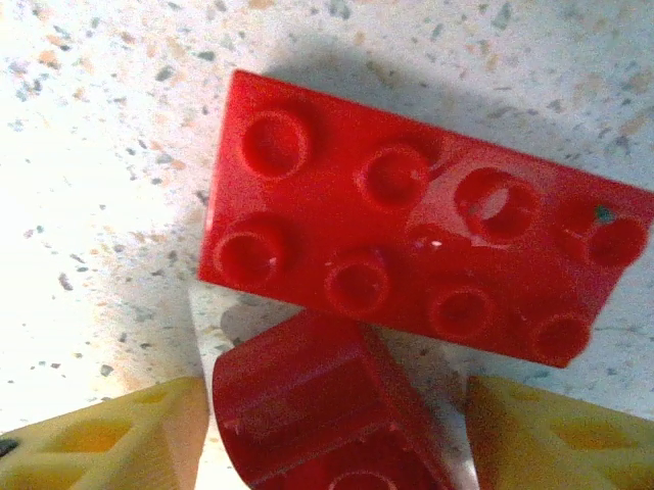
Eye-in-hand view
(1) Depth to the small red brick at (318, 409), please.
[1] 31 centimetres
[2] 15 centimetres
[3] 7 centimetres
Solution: [3]
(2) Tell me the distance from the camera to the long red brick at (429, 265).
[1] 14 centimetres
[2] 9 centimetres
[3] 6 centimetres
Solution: [3]
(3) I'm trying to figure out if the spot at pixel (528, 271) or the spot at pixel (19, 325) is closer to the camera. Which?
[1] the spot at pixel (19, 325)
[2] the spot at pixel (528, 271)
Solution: [2]
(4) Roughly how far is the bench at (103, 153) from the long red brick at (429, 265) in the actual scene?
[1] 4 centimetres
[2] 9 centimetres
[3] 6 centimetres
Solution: [3]
